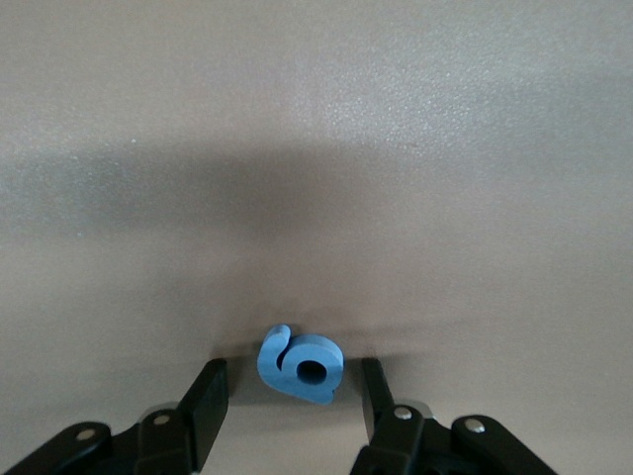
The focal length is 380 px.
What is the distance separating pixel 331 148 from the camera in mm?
132

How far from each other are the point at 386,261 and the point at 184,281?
7.6 cm

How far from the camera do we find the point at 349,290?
0.144 meters

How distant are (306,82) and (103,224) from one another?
88 mm

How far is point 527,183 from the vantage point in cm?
13.5

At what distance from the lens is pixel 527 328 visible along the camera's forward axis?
0.148 m

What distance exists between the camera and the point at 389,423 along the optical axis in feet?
0.358

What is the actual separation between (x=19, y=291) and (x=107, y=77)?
8.7cm

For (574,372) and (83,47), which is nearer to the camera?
(83,47)

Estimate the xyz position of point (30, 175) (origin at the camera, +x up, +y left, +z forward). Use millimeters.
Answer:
(22, 102, 134)

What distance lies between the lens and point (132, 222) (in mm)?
138

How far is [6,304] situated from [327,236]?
0.126 meters

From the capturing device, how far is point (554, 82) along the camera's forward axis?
0.127m

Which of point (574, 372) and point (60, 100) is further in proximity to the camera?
point (574, 372)

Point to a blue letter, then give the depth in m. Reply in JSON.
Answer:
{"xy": [299, 365], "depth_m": 0.146}

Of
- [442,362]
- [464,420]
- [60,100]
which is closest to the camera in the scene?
[464,420]

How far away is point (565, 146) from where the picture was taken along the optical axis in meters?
0.132

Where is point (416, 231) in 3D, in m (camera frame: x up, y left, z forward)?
(0.003, -0.036, 0.139)
